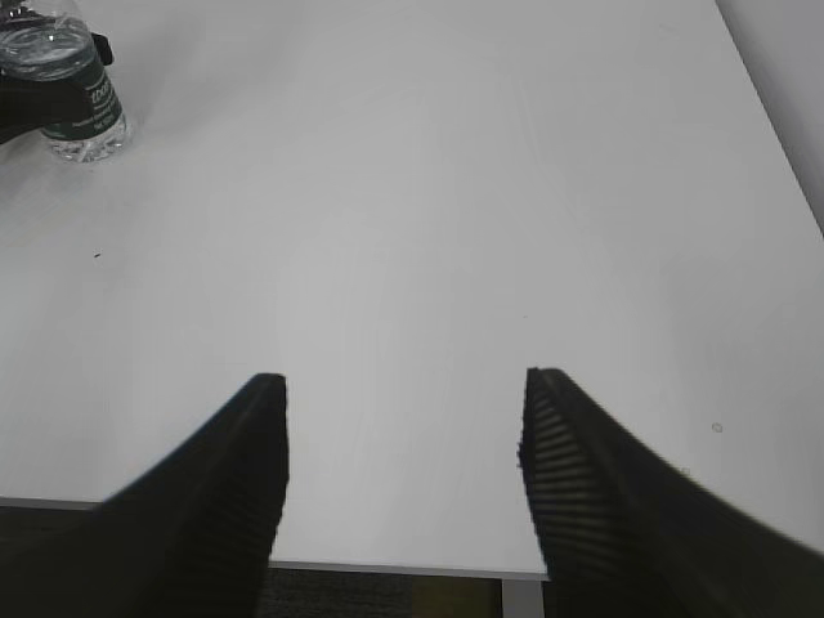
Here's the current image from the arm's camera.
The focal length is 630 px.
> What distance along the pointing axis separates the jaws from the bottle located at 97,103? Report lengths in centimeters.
About 38.6 centimeters.
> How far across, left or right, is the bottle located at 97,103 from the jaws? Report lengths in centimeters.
Left by 22.1 centimeters.
